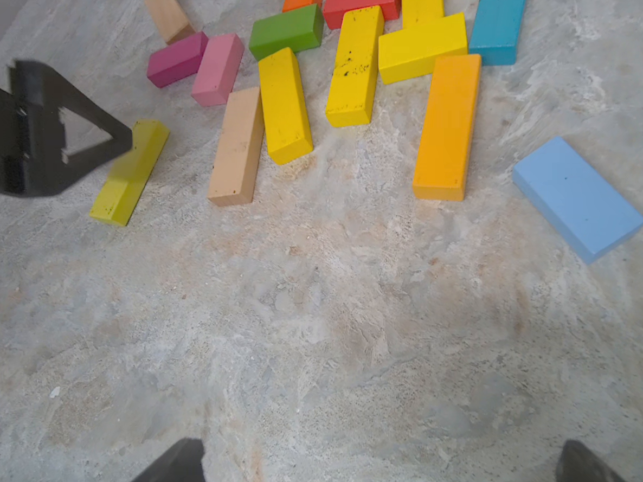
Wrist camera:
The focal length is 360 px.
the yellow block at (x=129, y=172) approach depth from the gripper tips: 23.5 centimeters
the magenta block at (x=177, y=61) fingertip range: 37.6 centimeters
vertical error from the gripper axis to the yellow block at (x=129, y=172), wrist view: up by 0.3 centimeters
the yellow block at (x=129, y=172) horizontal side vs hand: left
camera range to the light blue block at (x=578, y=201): 18.3 centimeters
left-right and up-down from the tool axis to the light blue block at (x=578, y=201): right by 10.0 centimeters, up by 2.4 centimeters
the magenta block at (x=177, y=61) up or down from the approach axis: up
